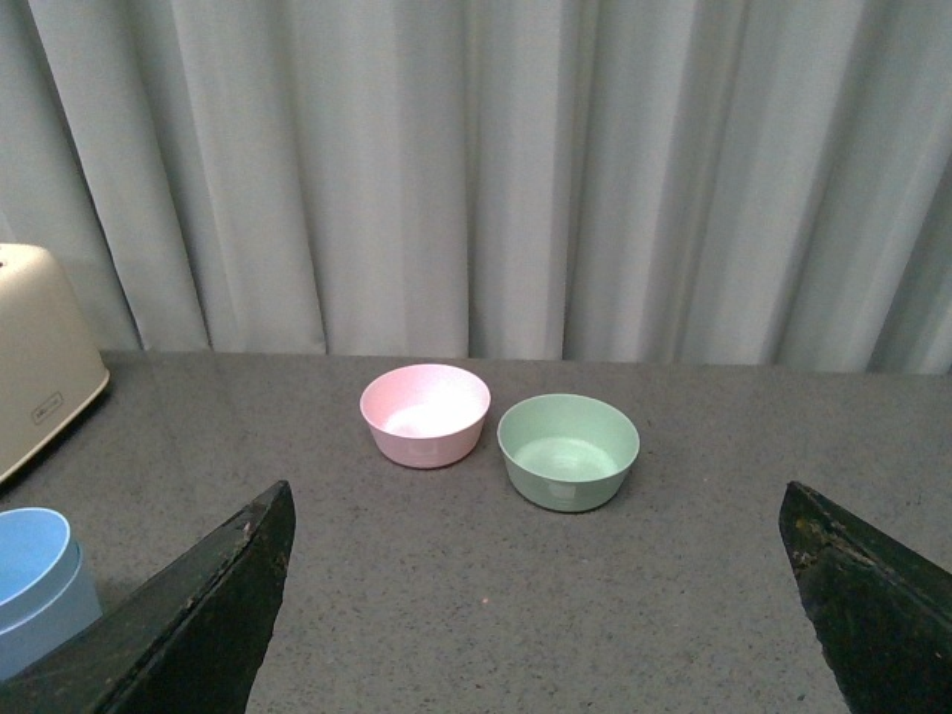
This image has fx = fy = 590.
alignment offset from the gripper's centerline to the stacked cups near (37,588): 24 centimeters left, then 19 centimeters down.
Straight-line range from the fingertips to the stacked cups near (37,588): 34 centimeters.
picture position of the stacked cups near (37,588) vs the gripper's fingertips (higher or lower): Lower.
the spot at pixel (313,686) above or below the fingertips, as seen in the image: Below.
